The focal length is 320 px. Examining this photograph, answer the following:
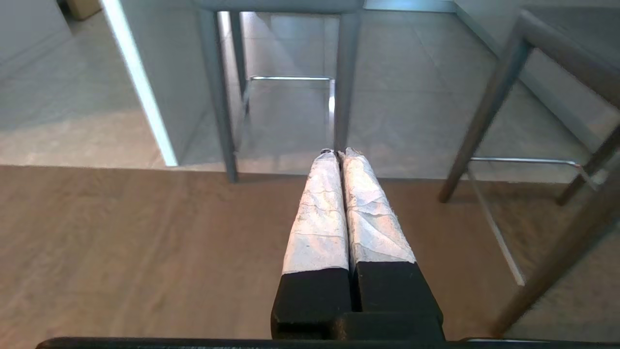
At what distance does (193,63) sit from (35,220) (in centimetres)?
75.3

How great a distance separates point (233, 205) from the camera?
1013 mm

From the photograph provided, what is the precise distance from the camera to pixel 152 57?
0.924 metres

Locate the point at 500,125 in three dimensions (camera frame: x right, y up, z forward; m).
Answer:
(0.824, 0.231, 1.367)

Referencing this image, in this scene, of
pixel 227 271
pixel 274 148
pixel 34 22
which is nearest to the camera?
pixel 227 271

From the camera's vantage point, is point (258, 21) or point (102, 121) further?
point (258, 21)

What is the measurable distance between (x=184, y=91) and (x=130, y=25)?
14.23 inches

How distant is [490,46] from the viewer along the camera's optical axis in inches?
77.02

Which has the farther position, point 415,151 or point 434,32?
point 434,32

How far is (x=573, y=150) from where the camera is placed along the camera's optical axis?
1250 millimetres

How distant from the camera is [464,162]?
2.996 ft

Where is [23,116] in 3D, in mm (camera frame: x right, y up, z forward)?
(-1234, 268, 1329)

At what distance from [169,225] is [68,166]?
19.96 inches

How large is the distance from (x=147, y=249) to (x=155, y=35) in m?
0.633

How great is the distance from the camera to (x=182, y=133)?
115.3 cm

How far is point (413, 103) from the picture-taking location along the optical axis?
4.900 feet

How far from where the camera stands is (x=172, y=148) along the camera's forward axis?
42.74 inches

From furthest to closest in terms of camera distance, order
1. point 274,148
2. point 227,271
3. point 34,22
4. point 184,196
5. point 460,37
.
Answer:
1. point 460,37
2. point 34,22
3. point 274,148
4. point 184,196
5. point 227,271

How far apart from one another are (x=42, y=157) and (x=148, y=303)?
793mm

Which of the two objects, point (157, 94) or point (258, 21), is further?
point (258, 21)

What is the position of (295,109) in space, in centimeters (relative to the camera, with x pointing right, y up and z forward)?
(-7.6, 31.4, 142.7)

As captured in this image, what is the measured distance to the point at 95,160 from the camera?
114.0cm

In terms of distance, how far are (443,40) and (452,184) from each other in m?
1.500
